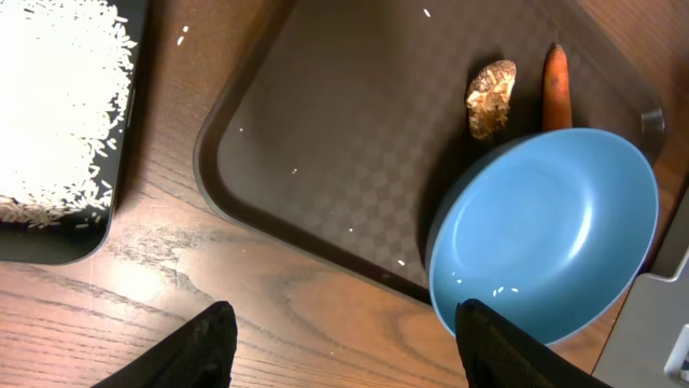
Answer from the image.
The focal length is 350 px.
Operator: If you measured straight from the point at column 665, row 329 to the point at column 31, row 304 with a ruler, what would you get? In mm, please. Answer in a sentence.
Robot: distance from the point at column 665, row 329 to the point at column 31, row 304 is roughly 584mm
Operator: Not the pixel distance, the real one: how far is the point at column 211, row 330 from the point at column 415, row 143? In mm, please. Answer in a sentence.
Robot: The Euclidean distance from the point at column 211, row 330 to the point at column 415, row 143 measures 241mm.
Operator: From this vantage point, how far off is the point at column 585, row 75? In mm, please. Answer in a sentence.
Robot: The depth of the point at column 585, row 75 is 339mm.
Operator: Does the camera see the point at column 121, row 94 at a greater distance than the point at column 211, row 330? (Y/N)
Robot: Y.
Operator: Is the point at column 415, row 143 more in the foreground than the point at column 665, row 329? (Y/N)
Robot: Y.
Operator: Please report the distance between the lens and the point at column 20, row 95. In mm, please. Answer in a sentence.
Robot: The point at column 20, row 95 lies at roughly 201mm from the camera.
